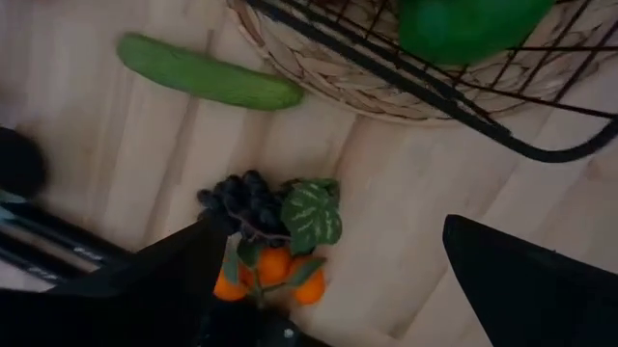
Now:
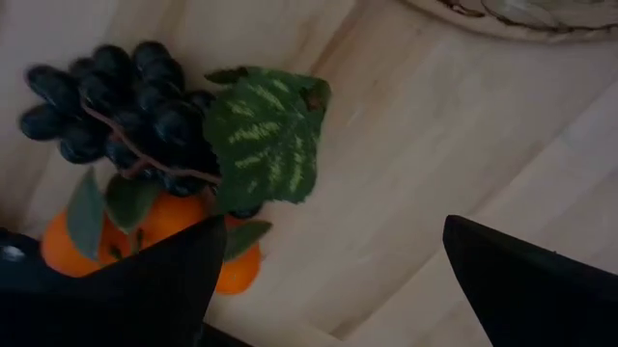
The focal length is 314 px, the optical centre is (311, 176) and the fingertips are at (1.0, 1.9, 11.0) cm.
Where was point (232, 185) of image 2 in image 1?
[297, 240]
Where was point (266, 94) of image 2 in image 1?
[307, 192]
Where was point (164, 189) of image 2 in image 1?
[267, 245]
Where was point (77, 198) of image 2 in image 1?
[227, 257]
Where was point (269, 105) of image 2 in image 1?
[310, 198]
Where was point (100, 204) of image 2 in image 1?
[236, 257]
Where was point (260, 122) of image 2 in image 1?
[306, 208]
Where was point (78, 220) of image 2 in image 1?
[227, 269]
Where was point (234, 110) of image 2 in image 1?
[293, 204]
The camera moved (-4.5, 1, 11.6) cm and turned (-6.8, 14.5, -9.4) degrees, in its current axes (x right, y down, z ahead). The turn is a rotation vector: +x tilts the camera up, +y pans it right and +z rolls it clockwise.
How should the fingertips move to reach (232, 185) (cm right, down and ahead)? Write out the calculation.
Match in image 1: (297, 240)
Lens distortion: small, but the parallax is too slight for a reliable depth
Depth by eye ≈ 11.4 cm
Right of the camera = (x - centre x) × depth / focal length = (232 - 311) × 11.4 / 314 = -2.9 cm
Down from the camera = (y - centre y) × depth / focal length = (185 - 176) × 11.4 / 314 = 0.3 cm
Offset = (right, down, depth) - fingertips = (-2.9, 0.3, 11.4) - (1.0, 1.9, 11.0) = (-3.9, -1.6, 0.4) cm
Is that point where the fingertips would close? maybe
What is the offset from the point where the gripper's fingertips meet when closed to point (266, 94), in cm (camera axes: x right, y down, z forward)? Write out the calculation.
Match in image 1: (307, 192)
Lens distortion: small
Without the rotation = (307, 192) rotated by (6.8, -14.5, 9.4) degrees = (226, 147)
Disparity in y = 147 - 94 = 53 px
Pixels from centre = 147 - 176 = -29 px
Depth = (focal length × move down - pixels from centre × move ahead) / disparity = (314 × 1 - (-29) × 11.6) / 53 = (314 - (-336.4)) / 53 = 650.4 / 53 = 12.3 cm
Right of the camera = (x - centre x) × depth / focal length = (266 - 311) × 12.3 / 314 = -1.8 cm
Down from the camera = (y - centre y) × depth / focal length = (94 - 176) × 12.3 / 314 = -3.2 cm
Offset = (right, down, depth) - fingertips = (-1.8, -3.2, 12.3) - (1.0, 1.9, 11.0) = (-2.8, -5.1, 1.3) cm
Is that point where the fingertips would close? no
